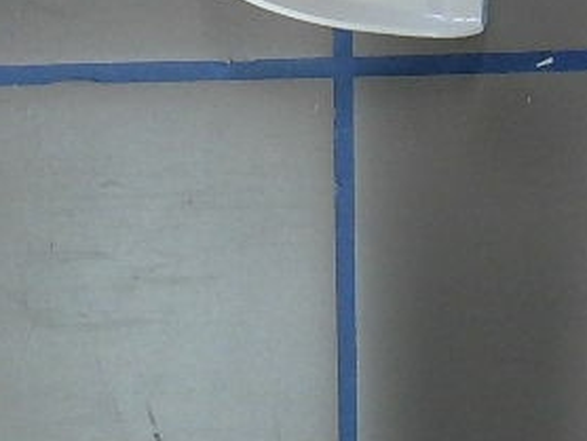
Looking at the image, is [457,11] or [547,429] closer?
[457,11]

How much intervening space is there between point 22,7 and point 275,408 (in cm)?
23.7

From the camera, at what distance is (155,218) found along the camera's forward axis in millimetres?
504

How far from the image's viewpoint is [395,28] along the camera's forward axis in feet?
1.501

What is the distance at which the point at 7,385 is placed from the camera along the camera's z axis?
52.3 cm

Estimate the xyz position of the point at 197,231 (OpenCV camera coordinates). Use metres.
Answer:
(-0.049, 0.006, 0.503)

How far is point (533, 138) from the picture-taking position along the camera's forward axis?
48.6 centimetres

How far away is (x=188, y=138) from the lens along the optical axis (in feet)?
1.627

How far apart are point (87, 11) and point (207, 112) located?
7.5 centimetres

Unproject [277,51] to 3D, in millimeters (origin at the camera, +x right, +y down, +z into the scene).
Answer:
(-8, -82, 487)

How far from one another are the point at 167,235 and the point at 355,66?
0.126 m

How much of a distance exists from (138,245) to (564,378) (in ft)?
0.755

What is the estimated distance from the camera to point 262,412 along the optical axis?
1.698 feet

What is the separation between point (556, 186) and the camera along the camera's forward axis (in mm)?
489

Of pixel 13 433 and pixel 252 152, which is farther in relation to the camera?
pixel 13 433

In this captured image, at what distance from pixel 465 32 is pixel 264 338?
0.182 meters

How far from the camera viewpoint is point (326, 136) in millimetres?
492

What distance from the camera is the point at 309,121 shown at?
0.491 m

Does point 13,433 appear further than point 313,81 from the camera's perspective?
Yes

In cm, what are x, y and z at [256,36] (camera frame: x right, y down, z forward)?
(-1.8, -8.8, 48.6)

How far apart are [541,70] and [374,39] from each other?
82mm
